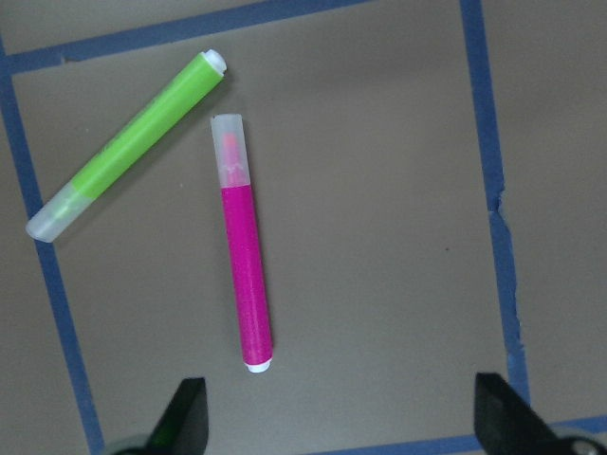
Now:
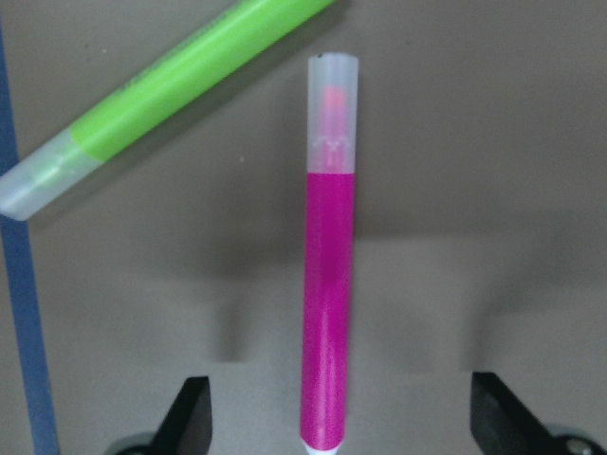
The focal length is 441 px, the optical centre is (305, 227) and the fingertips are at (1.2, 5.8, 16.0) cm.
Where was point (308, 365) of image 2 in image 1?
[239, 309]
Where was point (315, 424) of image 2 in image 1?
[248, 348]
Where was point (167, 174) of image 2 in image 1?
[135, 202]
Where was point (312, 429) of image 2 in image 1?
[247, 352]
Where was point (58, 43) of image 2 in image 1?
[58, 128]
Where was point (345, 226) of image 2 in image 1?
[249, 218]
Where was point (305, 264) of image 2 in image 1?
[229, 245]
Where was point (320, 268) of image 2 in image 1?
[238, 246]
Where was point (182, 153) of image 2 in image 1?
[143, 187]
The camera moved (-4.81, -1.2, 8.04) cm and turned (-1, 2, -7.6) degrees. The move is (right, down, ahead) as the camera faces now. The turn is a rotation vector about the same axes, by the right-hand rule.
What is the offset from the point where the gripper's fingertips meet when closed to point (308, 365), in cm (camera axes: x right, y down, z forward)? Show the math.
Same point in image 1: (239, 309)
Lens distortion: small
With the camera's turn undone = (239, 309) rotated by (1, -2, 7.6) degrees = (214, 291)
Shift in x = 214 - 308 = -94 px
Pixels from centre = 214 - 305 = -91 px
Depth = (focal length × move right - pixels from centre × move ahead) / shift = (441 × (-4.81) - (-91) × 8.04) / (-94) = (-2121.21 - (-731.64)) / (-94) = -1389.57 / (-94) = 14.8 cm
Right of the camera = (x - centre x) × depth / focal length = (308 - 305) × 14.8 / 441 = 0.1 cm
Down from the camera = (y - centre y) × depth / focal length = (365 - 227) × 14.8 / 441 = 4.6 cm
Offset = (right, down, depth) - fingertips = (0.1, 4.6, 14.8) - (1.2, 5.8, 16.0) = (-1.1, -1.2, -1.2) cm
Would the fingertips close on that exact spot? maybe
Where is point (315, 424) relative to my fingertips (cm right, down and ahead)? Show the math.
Same point in image 1: (248, 348)
Lens distortion: small
With the camera's turn undone = (248, 348) rotated by (1, -2, 7.6) degrees = (218, 331)
Shift in x = 218 - 315 = -97 px
Pixels from centre = 218 - 305 = -87 px
Depth = (focal length × move right - pixels from centre × move ahead) / shift = (441 × (-4.81) - (-87) × 8.04) / (-97) = (-2121.21 - (-699.48)) / (-97) = -1421.73 / (-97) = 14.7 cm
Right of the camera = (x - centre x) × depth / focal length = (315 - 305) × 14.7 / 441 = 0.3 cm
Down from the camera = (y - centre y) × depth / focal length = (424 - 227) × 14.7 / 441 = 6.6 cm
Offset = (right, down, depth) - fingertips = (0.3, 6.6, 14.7) - (1.2, 5.8, 16.0) = (-0.9, 0.8, -1.3) cm
Would the fingertips close on that exact spot? yes
